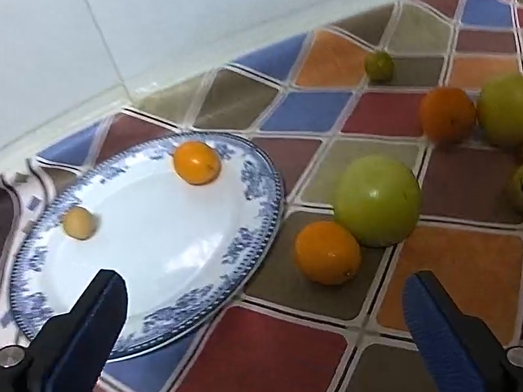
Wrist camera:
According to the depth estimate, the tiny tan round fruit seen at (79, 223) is 28.4 cm from the camera.
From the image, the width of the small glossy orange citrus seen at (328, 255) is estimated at 3.3 cm.
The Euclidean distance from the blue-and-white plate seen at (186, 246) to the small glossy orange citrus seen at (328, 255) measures 10.3 cm.
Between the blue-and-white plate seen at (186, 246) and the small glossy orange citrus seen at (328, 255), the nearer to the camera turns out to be the small glossy orange citrus.
